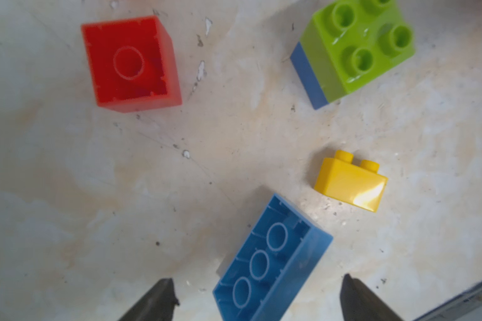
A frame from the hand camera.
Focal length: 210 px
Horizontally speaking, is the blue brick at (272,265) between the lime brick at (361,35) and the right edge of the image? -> No.
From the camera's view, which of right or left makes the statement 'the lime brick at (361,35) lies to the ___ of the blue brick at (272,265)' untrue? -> Left.
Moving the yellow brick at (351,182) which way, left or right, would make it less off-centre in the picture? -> Left.
